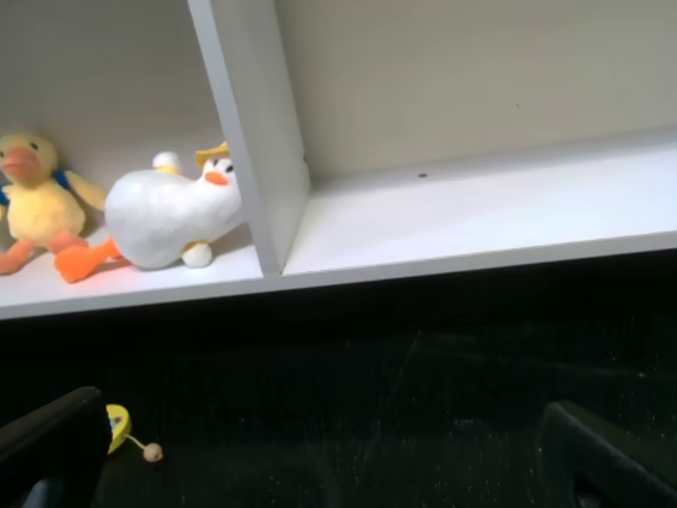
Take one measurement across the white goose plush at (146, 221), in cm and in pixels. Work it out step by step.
Actual size ≈ 7.5 cm
Edge pixels: (138, 171), (154, 268)
Size in the image = √((154 - 138)² + (268 - 171)²) = 98 px
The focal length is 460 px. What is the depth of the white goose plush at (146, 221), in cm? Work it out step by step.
Depth = focal length · actual size / size in the image = 460 · 7.5 / 98 = 35.2 cm
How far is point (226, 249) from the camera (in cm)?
37.1
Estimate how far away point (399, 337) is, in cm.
37.6
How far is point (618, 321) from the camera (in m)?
0.345
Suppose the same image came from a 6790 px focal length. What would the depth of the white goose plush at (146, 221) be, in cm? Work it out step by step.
Depth = focal length · actual size / size in the image = 6790 · 7.5 / 98 = 519.6 cm
